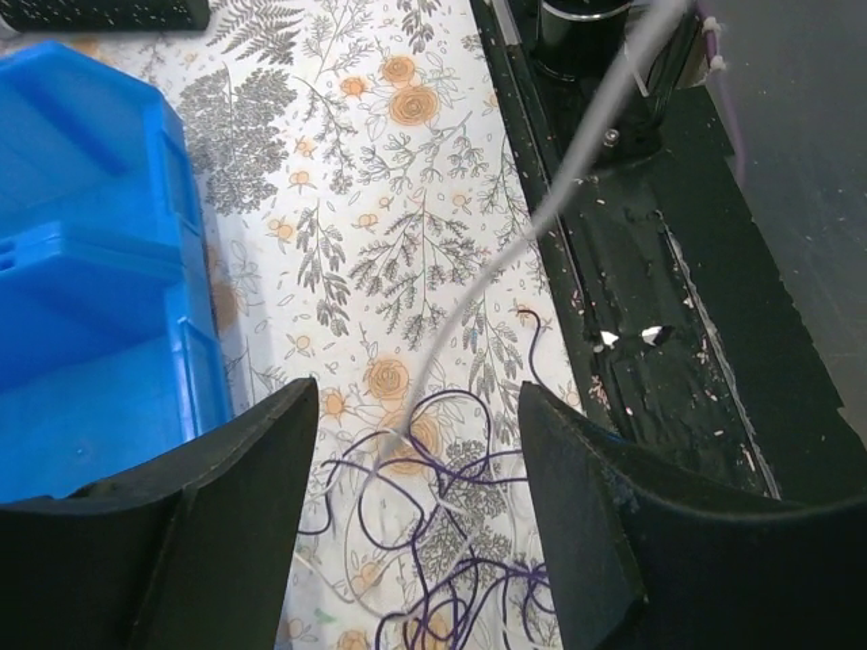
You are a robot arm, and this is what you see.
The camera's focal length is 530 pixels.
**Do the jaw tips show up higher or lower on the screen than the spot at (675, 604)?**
higher

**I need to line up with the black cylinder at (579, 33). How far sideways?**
10.6 cm to the right

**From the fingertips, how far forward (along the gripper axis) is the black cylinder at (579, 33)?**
30.3 cm

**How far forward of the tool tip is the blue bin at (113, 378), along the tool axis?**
12.4 cm

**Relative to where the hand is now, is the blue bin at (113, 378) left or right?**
left

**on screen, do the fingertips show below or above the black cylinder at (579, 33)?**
below

